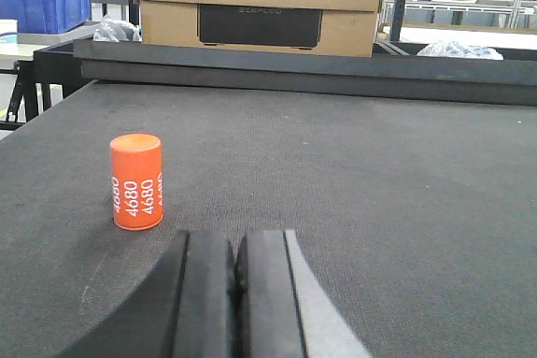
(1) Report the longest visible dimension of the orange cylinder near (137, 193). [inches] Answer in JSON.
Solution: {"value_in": 3.5}
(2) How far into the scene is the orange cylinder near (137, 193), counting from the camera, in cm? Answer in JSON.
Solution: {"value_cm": 41.7}
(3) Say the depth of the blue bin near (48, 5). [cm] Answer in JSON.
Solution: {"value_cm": 156.5}
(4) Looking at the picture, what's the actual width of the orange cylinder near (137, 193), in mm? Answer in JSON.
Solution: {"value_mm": 43}
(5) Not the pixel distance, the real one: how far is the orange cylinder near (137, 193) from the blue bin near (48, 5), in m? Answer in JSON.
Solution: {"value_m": 1.350}
